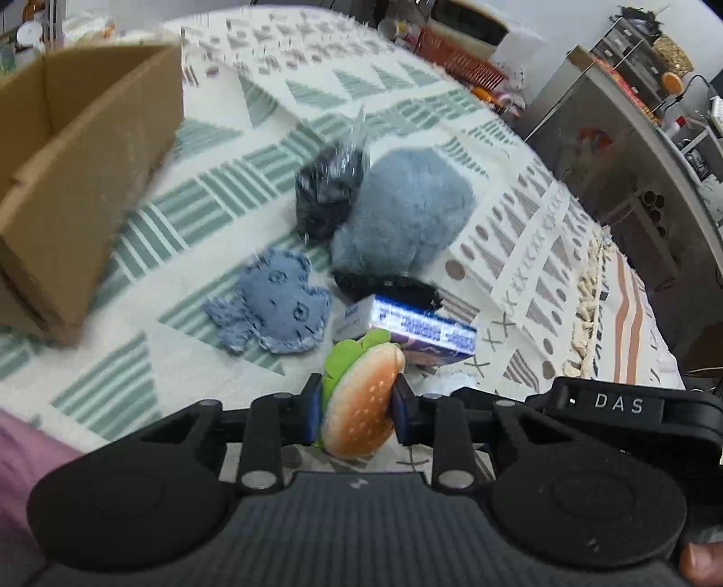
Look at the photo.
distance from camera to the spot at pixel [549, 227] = 0.373 meters.
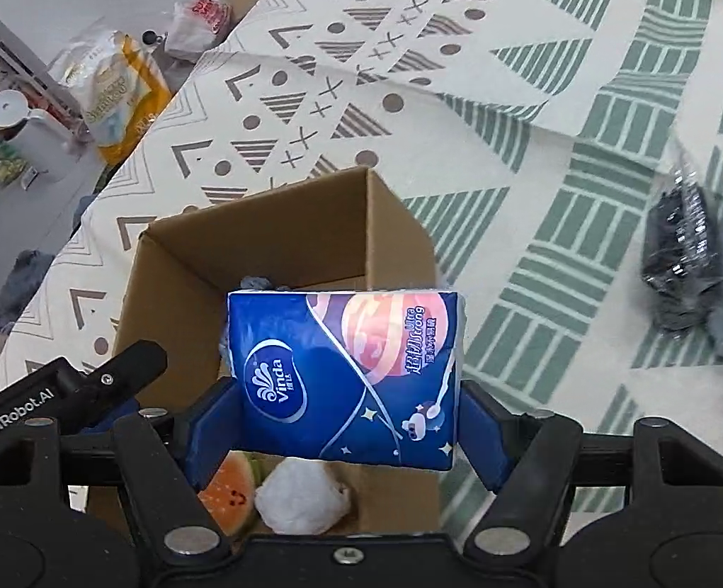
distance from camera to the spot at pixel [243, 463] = 0.275 meters.
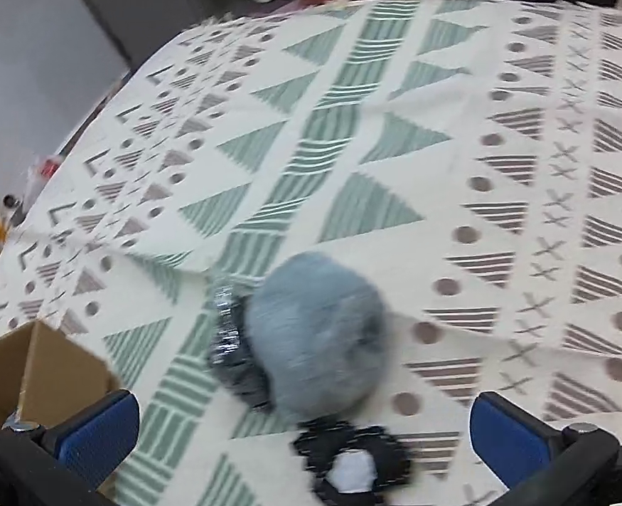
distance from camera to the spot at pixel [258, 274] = 0.401 meters.
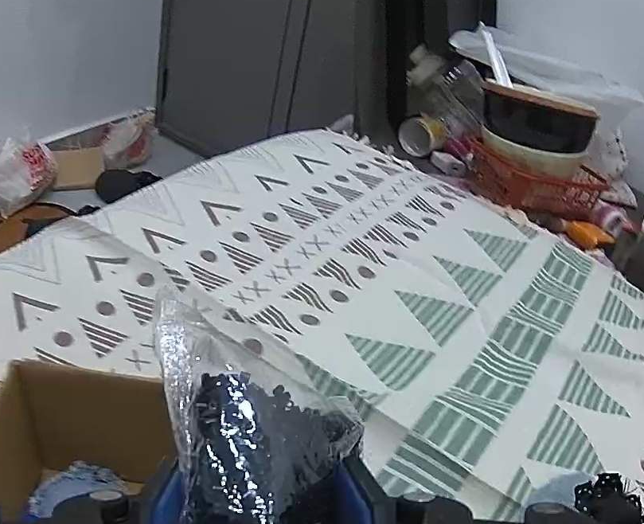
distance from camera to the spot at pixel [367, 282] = 0.565 meters.
